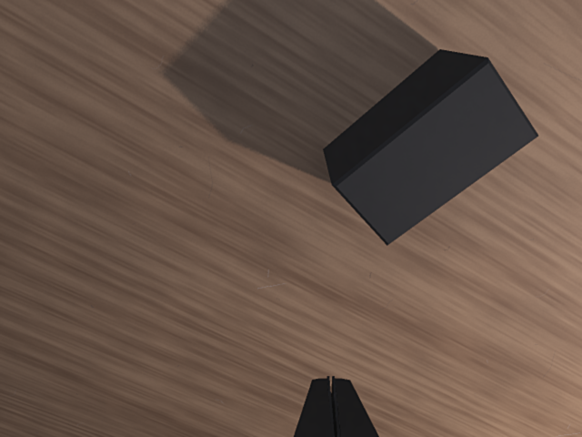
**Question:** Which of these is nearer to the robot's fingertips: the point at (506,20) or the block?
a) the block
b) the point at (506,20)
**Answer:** a)

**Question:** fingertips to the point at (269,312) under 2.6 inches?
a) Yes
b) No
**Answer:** b)

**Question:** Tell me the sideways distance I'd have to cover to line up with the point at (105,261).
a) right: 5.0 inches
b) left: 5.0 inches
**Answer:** b)

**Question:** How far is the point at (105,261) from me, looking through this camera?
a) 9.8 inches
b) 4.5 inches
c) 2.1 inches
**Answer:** a)

